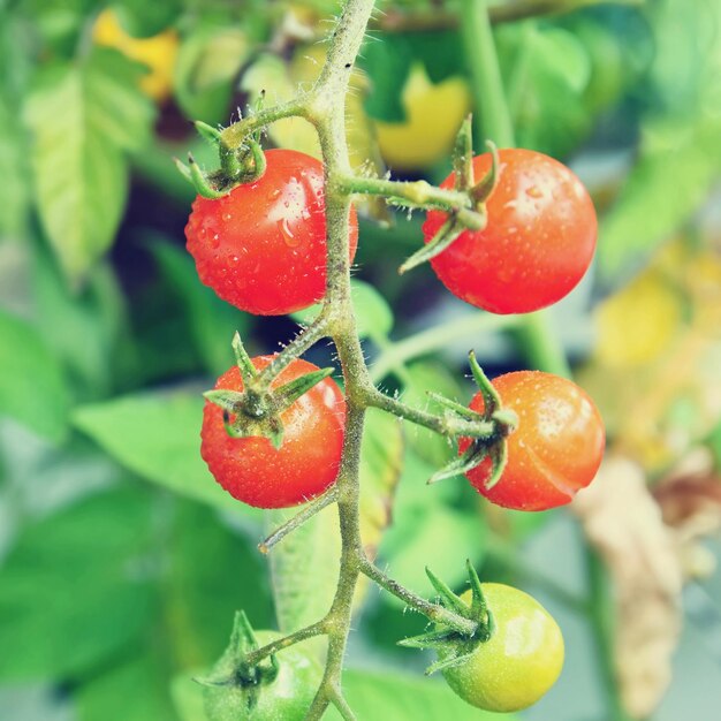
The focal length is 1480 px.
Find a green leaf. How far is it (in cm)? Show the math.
Pixel: (85, 152)
Edge pixels: (71, 279), (97, 48)
Apparent span = sqrt((97 - 71)^2 + (279 - 48)^2) = 232 px
True span ≈ 5.3 cm
Distance = focal length * true span / apparent span = 1480 * 5.3 / 232 = 33.8 cm
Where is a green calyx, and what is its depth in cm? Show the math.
Pixel: (467, 188)
Edge pixels: (405, 272), (487, 141)
Apparent span = sqrt((487 - 405)^2 + (272 - 141)^2) = 155 px
True span ≈ 2.1 cm
Distance = focal length * true span / apparent span = 1480 * 2.1 / 155 = 20.1 cm
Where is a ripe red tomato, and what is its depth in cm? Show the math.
Pixel: (266, 237)
Edge pixels: (229, 302), (312, 159)
Apparent span = sqrt((312 - 229)^2 + (302 - 159)^2) = 165 px
True span ≈ 2.4 cm
Distance = focal length * true span / apparent span = 1480 * 2.4 / 165 = 21.5 cm
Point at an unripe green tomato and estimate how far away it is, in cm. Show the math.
Pixel: (510, 653)
Edge pixels: (488, 710), (531, 597)
Apparent span = sqrt((531 - 488)^2 + (710 - 597)^2) = 121 px
True span ≈ 1.8 cm
Distance = focal length * true span / apparent span = 1480 * 1.8 / 121 = 22.0 cm
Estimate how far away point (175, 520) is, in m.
0.39
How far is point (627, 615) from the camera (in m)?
0.38
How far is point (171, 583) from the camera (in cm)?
38.7
